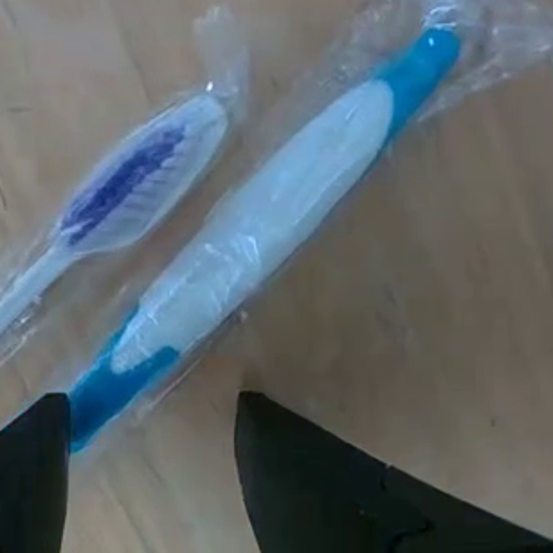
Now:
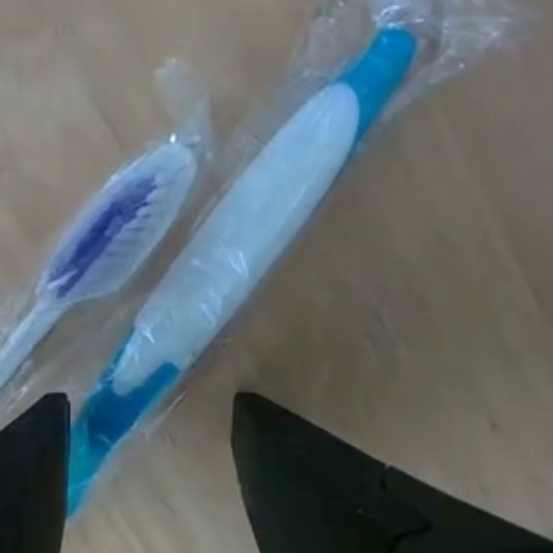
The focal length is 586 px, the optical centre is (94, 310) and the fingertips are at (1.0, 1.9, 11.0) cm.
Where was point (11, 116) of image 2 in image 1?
[39, 52]
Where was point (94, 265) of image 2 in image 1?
[111, 215]
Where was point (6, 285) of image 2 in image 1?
[16, 229]
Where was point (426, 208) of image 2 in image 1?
[462, 202]
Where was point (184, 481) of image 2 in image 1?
[175, 448]
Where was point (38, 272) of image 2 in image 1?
[52, 217]
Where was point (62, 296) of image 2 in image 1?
[74, 244]
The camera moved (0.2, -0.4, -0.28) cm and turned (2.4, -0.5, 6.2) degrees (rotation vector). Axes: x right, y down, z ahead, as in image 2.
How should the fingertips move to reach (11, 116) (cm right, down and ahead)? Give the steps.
Same point in image 1: (39, 52)
Lens distortion: small
With the camera's turn undone = (39, 52) rotated by (-2.4, 0.5, -6.2) degrees = (19, 88)
Shift in y = 88 − 116 = -28 px
Pixels from centre = 88 − 310 = -222 px
Depth = (focal length × move down − pixels from centre × move ahead) / shift = (586 × (-0.4) − (-222) × (-0.28)) / (-28) = (-234.4 − 62.16) / (-28) = -296.56 / (-28) = 10.6 cm
Right of the camera = (x − centre x) × depth / focal length = (11 − 94) × 10.6 / 586 = -1.5 cm
Down from the camera = (y − centre y) × depth / focal length = (116 − 310) × 10.6 / 586 = -3.5 cm
Offset = (right, down, depth) − fingertips = (-1.5, -3.5, 10.6) − (1.0, 1.9, 11.0) = (-2.5, -5.4, -0.4) cm
Would the fingertips close on that exact spot? no
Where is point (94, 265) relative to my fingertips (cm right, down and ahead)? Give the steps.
Same point in image 1: (111, 215)
Lens distortion: small
With the camera's turn undone = (111, 215) rotated by (-2.4, 0.5, -6.2) degrees = (107, 238)
Shift in y = 238 − 265 = -27 px
Pixels from centre = 238 − 310 = -72 px
Depth = (focal length × move down − pixels from centre × move ahead) / shift = (586 × (-0.4) − (-72) × (-0.28)) / (-27) = (-234.4 − 20.16) / (-27) = -254.56 / (-27) = 9.4 cm
Right of the camera = (x − centre x) × depth / focal length = (94 − 94) × 9.4 / 586 = 0.0 cm
Down from the camera = (y − centre y) × depth / focal length = (265 − 310) × 9.4 / 586 = -0.7 cm
Offset = (right, down, depth) − fingertips = (0.0, -0.7, 9.4) − (1.0, 1.9, 11.0) = (-1.0, -2.6, -1.6) cm
Would the fingertips close on that exact spot? no
